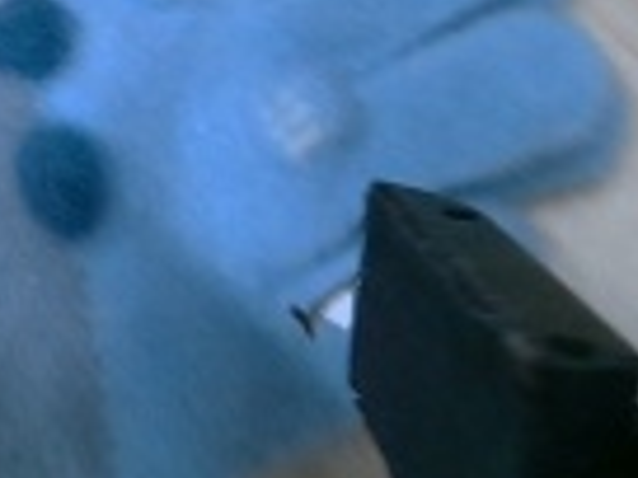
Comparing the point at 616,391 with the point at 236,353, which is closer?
the point at 616,391

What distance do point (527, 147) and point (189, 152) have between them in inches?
1.75

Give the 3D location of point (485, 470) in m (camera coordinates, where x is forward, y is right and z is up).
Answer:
(0.081, 0.011, -0.017)

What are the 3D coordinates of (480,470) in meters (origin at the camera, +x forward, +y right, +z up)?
(0.081, 0.011, -0.017)

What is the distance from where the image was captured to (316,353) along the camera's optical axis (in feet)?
0.45

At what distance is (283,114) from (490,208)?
0.099 ft

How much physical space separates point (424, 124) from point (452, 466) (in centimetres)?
6.8

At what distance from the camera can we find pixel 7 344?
0.13 meters

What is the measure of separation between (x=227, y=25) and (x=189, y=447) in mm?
59

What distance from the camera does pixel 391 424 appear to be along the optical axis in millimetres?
98

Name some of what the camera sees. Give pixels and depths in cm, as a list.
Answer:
- glove (246, 91): 14.3 cm

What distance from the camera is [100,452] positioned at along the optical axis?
0.422 ft

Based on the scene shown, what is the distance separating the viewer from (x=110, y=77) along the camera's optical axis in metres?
0.14

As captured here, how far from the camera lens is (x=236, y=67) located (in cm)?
14.4

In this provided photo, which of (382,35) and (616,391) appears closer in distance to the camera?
(616,391)

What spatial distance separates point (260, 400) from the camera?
5.27 inches

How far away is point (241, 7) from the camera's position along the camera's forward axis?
0.481 feet

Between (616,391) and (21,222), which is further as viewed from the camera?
(21,222)
